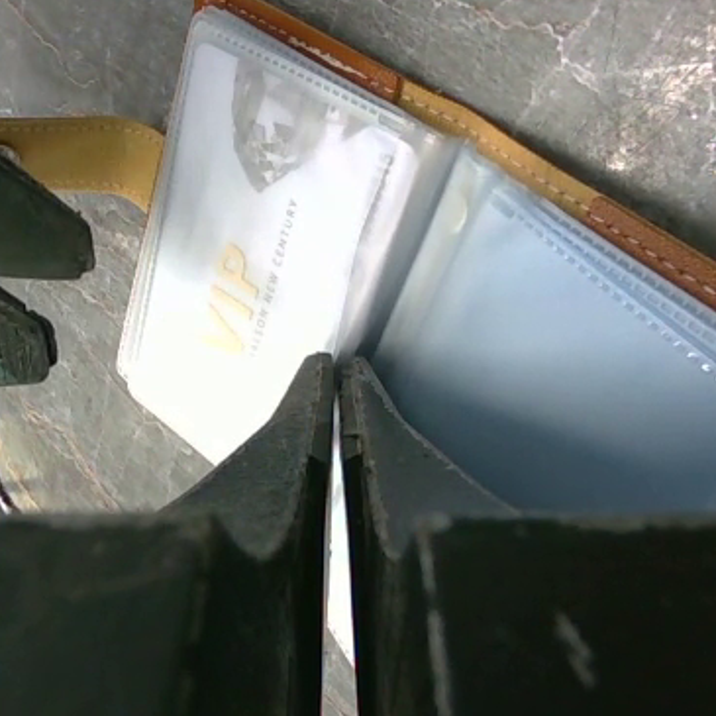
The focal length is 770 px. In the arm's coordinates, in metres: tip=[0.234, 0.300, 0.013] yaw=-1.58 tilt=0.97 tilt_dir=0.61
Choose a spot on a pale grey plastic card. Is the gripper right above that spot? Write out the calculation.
Pale grey plastic card: pixel (583, 387)
Where the gripper would land: (359, 366)
Error right in the image ≈ 0.051 m
Error up in the image ≈ 0.007 m (measured parallel to the ground, though from here the point appears below the landing spot)
Image right, in the arm's axes = (cos(yaw), sin(yaw)) = (cos(-1.58), sin(-1.58)) = (-0.009, -1.000)
Image up, in the arm's axes = (-sin(yaw), cos(yaw)) = (1.000, -0.009)
Move = error right * image right + error up * image up = 0.051 * (-0.009, -1.000) + 0.007 * (1.000, -0.009) = (0.007, -0.051) m
Goal = tip + move = (0.234, 0.300) + (0.007, -0.051) = (0.241, 0.249) m
Distance to move = sqrt(0.007^2 + (-0.051)^2) = 0.051 m
Lined up (within 0.02 m)? 0.051 >= 0.02, so no
